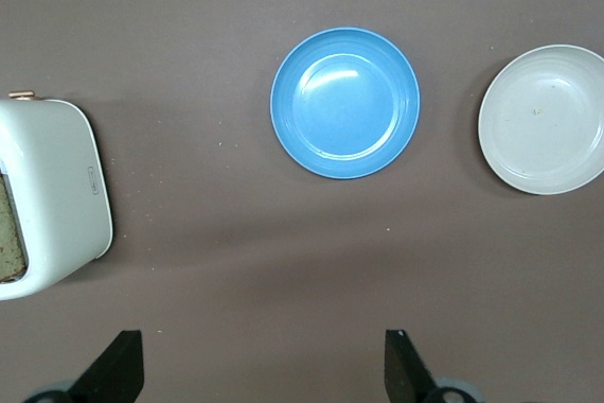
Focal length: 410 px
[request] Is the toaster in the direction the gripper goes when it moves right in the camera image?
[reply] no
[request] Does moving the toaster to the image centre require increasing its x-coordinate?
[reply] yes
